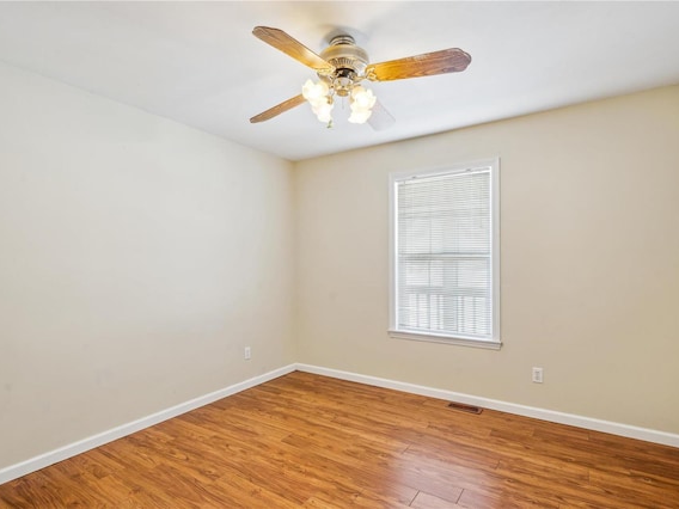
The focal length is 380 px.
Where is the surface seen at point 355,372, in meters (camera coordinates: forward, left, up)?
(4.11, -0.18, -1.29)

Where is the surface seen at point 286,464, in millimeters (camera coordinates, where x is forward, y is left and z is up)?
(2442, 346, -1363)

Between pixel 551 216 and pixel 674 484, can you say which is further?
pixel 551 216

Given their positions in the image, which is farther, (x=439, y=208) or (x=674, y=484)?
(x=439, y=208)

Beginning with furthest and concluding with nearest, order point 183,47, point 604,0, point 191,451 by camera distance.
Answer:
point 191,451
point 183,47
point 604,0

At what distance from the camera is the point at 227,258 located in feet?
12.3

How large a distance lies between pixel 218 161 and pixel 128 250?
4.04 feet

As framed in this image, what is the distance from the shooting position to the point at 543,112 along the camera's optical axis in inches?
121

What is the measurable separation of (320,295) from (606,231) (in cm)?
279

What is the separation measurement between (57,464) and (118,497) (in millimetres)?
693

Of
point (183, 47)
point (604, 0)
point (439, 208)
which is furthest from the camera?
point (439, 208)

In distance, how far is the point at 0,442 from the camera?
2.24 meters

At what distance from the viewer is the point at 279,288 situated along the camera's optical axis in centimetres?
436

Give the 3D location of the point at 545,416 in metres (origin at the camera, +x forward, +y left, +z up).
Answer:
(3.06, -1.67, -1.31)

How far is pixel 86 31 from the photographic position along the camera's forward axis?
6.51 ft

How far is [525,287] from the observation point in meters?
3.17

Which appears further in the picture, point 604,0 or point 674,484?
point 674,484

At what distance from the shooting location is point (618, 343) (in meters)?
2.80

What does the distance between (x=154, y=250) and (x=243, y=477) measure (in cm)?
187

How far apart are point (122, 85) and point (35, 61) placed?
0.47 metres

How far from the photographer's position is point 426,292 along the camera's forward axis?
3714mm

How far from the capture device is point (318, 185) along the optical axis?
4.41 meters

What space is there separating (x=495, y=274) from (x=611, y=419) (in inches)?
53.1
